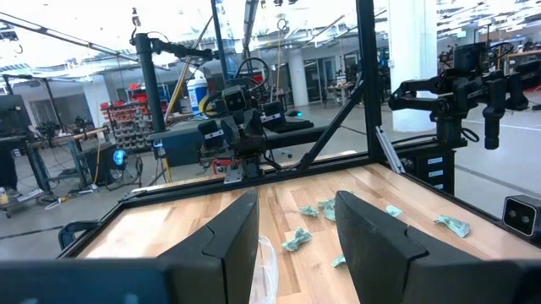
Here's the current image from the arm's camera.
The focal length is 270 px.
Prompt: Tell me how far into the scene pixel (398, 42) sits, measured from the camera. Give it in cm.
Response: 351.5cm

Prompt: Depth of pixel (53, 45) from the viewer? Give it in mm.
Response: 3959mm

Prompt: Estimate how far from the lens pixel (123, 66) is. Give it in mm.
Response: 4215mm

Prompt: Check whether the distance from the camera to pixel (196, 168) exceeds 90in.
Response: no

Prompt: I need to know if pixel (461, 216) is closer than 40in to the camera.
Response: yes

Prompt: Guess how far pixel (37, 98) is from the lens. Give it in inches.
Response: 159.1in

